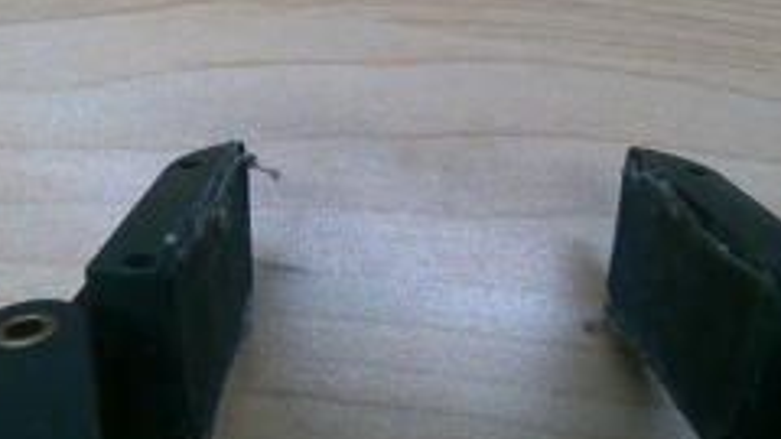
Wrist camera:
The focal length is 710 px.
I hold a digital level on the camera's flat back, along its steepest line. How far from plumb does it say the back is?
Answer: 65 degrees
